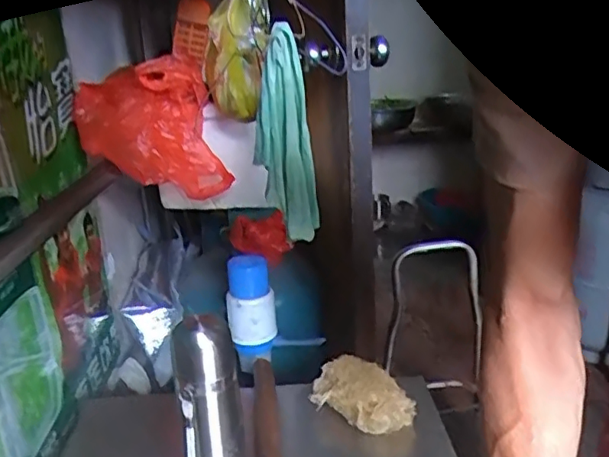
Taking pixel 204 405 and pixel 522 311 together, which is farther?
pixel 204 405

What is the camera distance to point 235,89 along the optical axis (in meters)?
0.983

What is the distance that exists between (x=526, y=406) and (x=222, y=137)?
2.764 ft

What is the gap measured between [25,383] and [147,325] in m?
0.444

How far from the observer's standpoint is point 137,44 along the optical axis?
5.136 ft

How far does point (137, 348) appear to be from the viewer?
1.246 metres

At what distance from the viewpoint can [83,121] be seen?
103.8cm

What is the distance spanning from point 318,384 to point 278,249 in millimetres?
439

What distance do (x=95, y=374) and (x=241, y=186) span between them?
0.460 meters

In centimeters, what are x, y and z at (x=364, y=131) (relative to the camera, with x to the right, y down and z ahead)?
(11.3, -18.5, 110.6)

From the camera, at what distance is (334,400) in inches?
31.60

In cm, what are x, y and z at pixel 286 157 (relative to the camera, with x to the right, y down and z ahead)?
(-2.8, -11.4, 92.7)

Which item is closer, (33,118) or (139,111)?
(33,118)

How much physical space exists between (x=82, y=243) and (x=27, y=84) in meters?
0.315

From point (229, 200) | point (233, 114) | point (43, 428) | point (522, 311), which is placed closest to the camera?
point (522, 311)

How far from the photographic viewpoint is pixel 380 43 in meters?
1.145

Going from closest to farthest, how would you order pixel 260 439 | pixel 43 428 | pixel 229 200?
pixel 260 439, pixel 43 428, pixel 229 200

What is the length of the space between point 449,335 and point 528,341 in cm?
175.7

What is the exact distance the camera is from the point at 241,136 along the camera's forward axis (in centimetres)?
110.3

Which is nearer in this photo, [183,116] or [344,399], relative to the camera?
[344,399]

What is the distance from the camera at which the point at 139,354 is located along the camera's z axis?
123.5 cm

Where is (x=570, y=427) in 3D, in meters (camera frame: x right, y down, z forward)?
(0.172, 0.129, 0.378)

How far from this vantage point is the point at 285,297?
3.997 feet
